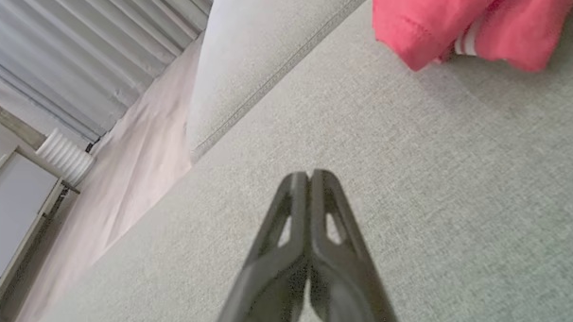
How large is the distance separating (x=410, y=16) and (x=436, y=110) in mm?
51

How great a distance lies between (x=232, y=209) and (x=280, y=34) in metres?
0.39

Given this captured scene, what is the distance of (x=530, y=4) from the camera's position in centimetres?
18.8

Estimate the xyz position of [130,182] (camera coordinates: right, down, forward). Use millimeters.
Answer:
(-773, 106, 2334)

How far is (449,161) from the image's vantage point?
0.21 metres

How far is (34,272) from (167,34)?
80.09 inches

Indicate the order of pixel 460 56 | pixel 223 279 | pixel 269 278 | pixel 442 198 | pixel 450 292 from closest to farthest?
1. pixel 269 278
2. pixel 450 292
3. pixel 442 198
4. pixel 460 56
5. pixel 223 279

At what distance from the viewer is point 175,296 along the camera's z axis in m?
0.31

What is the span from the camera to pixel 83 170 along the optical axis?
3.41 metres

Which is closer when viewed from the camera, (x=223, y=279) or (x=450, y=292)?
(x=450, y=292)

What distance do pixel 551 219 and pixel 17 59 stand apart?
432.0 cm

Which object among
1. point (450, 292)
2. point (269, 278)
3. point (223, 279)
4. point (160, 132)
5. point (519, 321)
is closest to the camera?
point (269, 278)

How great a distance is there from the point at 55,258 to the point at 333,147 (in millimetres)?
2590

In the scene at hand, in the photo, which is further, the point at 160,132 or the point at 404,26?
the point at 160,132

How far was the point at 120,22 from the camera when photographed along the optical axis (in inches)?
144.69

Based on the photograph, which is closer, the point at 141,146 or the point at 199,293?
the point at 199,293

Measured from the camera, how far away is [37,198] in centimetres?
284.9

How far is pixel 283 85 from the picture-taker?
435 millimetres

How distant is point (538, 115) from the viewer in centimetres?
18.9

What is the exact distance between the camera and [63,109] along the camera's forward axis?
398.6 cm

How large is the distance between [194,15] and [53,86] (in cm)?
132.8

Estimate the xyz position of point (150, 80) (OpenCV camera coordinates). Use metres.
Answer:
(-1.135, -0.676, 3.925)

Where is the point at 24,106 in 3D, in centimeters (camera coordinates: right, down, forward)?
(-214.9, -45.1, 386.0)
